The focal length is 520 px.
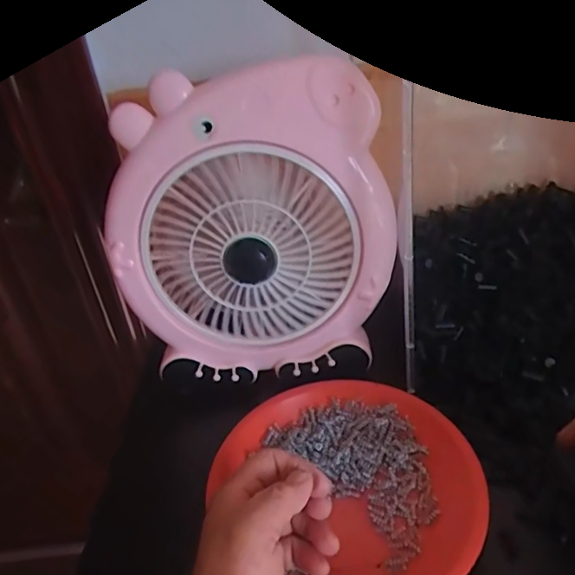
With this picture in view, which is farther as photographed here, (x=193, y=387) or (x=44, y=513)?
(x=44, y=513)

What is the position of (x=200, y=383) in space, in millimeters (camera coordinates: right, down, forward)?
(-81, 89, 484)

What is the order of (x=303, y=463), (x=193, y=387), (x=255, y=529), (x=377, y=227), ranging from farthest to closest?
(x=193, y=387) > (x=377, y=227) > (x=303, y=463) > (x=255, y=529)

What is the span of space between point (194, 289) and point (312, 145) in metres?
0.164

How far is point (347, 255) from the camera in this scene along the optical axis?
0.444 meters

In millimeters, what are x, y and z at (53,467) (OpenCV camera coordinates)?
(-569, 437, 1261)

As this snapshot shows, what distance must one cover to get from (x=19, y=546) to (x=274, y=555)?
1.266 m

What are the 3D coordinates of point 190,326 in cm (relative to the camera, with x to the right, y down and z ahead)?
(-9.1, 3.7, 48.9)

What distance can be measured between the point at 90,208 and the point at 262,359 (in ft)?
0.811

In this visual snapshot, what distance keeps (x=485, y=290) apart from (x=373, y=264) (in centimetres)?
11.5

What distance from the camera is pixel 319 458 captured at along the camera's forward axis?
1.354ft

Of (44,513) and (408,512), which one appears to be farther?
(44,513)

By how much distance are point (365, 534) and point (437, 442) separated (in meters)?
0.094

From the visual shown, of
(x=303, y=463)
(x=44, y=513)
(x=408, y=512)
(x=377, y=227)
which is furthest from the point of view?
(x=44, y=513)

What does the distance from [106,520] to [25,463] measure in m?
0.945

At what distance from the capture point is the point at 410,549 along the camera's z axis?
1.157 ft

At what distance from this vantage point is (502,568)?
34.1 centimetres

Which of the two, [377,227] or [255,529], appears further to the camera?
[377,227]

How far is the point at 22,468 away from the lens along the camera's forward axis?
1.205 meters

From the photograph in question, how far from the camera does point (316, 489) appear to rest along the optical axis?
1.013 ft

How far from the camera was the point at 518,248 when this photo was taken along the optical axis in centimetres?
49.0

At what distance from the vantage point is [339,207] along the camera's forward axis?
423 mm

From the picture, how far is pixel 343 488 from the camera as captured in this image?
0.396 meters
